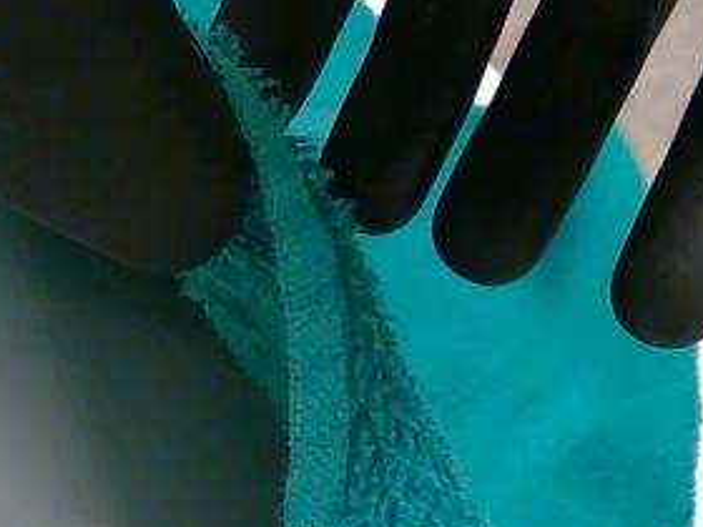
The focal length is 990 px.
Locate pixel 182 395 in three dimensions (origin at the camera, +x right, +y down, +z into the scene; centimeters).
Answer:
(-3.6, 2.8, 21.2)

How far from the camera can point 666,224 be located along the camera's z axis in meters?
0.122

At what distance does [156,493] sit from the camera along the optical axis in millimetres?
190

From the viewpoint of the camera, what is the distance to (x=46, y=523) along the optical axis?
0.555ft

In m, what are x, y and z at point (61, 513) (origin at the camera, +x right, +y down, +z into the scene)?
(-0.051, 0.044, 0.173)

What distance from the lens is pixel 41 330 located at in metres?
0.196

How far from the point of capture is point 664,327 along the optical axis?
121 millimetres

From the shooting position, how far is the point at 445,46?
136 millimetres

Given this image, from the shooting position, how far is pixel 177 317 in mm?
226

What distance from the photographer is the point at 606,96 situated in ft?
0.444

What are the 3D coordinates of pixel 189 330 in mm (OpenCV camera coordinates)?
(-37, 15, 226)

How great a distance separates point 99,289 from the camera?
21.5 cm
